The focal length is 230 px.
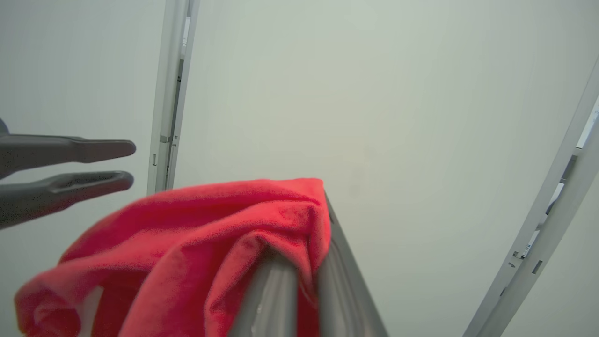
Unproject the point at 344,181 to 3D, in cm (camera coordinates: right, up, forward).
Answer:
(12.1, -3.6, 60.5)

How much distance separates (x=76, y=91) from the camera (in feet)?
1.68

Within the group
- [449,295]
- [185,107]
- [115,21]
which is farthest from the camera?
[185,107]

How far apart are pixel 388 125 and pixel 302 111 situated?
220 mm

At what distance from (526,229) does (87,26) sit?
3.558 feet

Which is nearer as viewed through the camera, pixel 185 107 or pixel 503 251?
pixel 503 251

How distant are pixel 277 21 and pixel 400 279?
29.26 inches

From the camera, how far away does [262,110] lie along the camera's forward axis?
25.17 inches

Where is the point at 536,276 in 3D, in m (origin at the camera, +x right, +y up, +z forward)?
(0.548, -0.252, 0.497)

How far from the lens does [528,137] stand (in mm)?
471

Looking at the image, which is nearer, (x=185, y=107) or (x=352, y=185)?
(x=352, y=185)

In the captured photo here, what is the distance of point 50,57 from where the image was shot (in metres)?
0.50

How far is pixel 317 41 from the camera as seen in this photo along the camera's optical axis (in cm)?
56.3

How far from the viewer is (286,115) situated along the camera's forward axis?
2.038ft

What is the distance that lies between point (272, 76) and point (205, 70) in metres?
0.22

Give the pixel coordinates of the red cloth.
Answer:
(187, 234)

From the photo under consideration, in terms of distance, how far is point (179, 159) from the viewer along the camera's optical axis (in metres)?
0.75

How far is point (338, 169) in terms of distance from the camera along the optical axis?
60.4 cm
